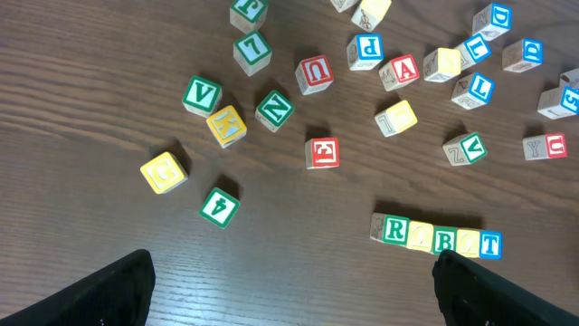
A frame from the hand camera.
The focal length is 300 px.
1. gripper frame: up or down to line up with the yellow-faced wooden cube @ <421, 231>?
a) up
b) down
b
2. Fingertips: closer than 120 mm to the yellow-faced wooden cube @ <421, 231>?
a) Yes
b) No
b
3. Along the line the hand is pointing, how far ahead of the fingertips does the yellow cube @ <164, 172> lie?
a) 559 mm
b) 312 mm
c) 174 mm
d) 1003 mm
c
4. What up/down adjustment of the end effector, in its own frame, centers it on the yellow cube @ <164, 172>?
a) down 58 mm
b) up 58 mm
a
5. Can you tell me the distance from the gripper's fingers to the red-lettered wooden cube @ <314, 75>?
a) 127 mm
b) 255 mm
b
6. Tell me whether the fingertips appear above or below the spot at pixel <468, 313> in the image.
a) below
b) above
b
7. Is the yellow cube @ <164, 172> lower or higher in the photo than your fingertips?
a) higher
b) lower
a
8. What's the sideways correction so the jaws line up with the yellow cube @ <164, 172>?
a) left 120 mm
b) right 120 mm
a
